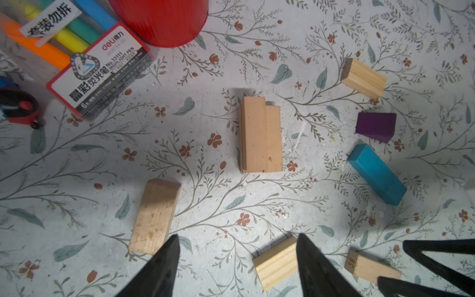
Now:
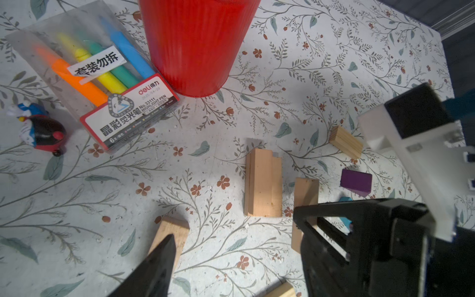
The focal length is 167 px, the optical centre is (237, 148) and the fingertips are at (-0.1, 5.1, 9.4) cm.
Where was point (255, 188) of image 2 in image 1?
[247, 142]
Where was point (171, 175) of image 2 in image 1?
[156, 138]
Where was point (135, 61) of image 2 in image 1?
[92, 11]
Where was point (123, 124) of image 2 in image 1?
[92, 87]
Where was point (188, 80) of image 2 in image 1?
[157, 25]
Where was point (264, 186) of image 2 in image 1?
[257, 139]
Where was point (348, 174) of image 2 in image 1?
[364, 117]
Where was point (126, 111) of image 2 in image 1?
[93, 72]
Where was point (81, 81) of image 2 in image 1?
[38, 43]
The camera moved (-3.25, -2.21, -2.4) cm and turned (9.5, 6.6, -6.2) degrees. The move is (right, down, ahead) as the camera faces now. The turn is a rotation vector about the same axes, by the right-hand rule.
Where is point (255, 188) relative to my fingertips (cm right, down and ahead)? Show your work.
Match in image 1: (247, 142)
Lens distortion: small
Without the rotation = (247, 142) rotated by (-9.5, -6.6, 6.2) degrees = (227, 170)
Disparity in x = 227 - 255 = -28 px
Pixels from centre = 227 - 237 = -10 px
Depth = (focal length * move right - pixels from centre * move ahead) / disparity = (167 * (-3.25) - (-10) * (-2.4)) / (-28) = (-542.75 - 24) / (-28) = -566.75 / (-28) = 20.2 cm
Right of the camera: about 2.1 cm
Down from the camera: about 4.5 cm
Offset = (right, down, depth) - fingertips = (2.1, 4.5, 20.2) - (-0.1, 5.1, 9.4) = (2.2, -0.6, 10.8) cm
Between the fingers? no
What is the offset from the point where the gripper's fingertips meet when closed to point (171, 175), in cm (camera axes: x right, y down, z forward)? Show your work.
Match in image 1: (156, 138)
Lens distortion: small
Without the rotation = (156, 138) rotated by (-9.5, -6.6, 6.2) degrees = (131, 156)
Disparity in x = 131 - 171 = -40 px
Pixels from centre = 131 - 237 = -106 px
Depth = (focal length * move right - pixels from centre * move ahead) / disparity = (167 * (-3.25) - (-106) * (-2.4)) / (-40) = (-542.75 - 254.4) / (-40) = -797.15 / (-40) = 19.9 cm
Right of the camera: about -7.9 cm
Down from the camera: about 3.0 cm
Offset = (right, down, depth) - fingertips = (-7.9, 3.0, 19.9) - (-0.1, 5.1, 9.4) = (-7.8, -2.1, 10.5) cm
Between the fingers? no
